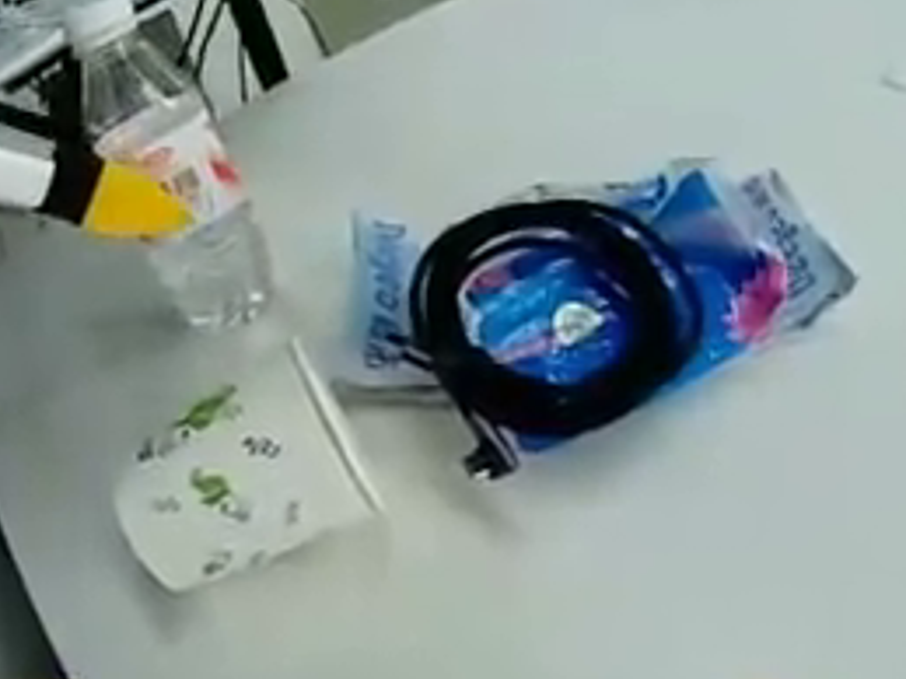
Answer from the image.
the paper cup how wide
5.8 centimetres
How far into the scene is the bottle, counting from the camera?
28.9 centimetres
How far does the paper cup lie from the point of view of this shot?
22.8 centimetres
